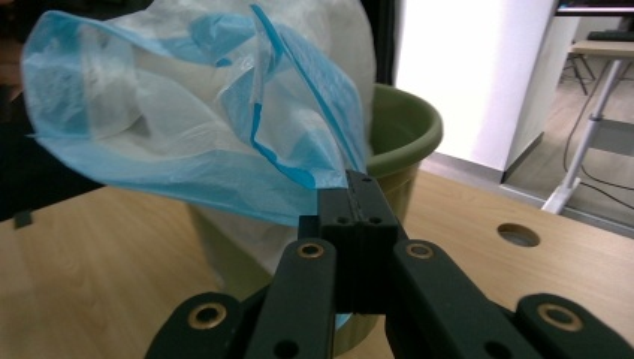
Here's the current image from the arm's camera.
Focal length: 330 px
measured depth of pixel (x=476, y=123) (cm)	171.0
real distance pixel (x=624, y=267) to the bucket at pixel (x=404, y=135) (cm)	31.4
